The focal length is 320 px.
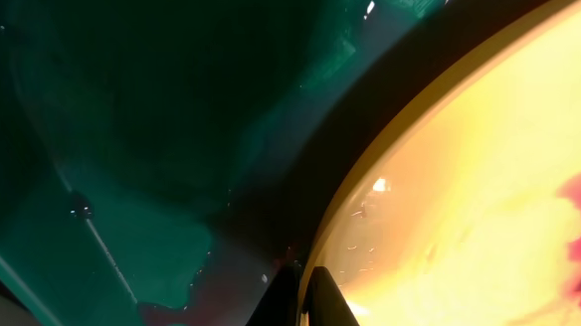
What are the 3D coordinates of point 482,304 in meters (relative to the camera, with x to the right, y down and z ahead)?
(0.070, 0.052, 0.114)

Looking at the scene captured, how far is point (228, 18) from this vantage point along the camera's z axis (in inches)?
2.41

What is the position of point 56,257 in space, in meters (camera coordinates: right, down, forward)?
(-0.061, 0.025, 0.085)

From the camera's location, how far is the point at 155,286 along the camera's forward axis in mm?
105

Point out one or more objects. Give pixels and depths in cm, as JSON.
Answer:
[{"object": "plate", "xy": [481, 187], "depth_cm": 8.6}, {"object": "tray", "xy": [132, 187], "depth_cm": 8.2}]

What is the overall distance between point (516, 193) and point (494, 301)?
0.166ft

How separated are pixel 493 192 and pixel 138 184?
0.311 feet

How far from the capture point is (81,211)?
3.33 inches

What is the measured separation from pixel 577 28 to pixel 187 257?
0.113 metres

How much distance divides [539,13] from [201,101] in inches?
2.84

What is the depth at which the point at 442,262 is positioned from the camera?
0.100 m

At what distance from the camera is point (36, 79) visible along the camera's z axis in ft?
0.216

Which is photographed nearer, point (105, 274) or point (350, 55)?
point (350, 55)

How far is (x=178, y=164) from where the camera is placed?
79 mm

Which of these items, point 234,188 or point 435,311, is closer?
point 234,188

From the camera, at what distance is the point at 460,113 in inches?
2.89

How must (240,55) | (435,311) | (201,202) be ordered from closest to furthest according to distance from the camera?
1. (240,55)
2. (201,202)
3. (435,311)

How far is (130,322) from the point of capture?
11.1cm
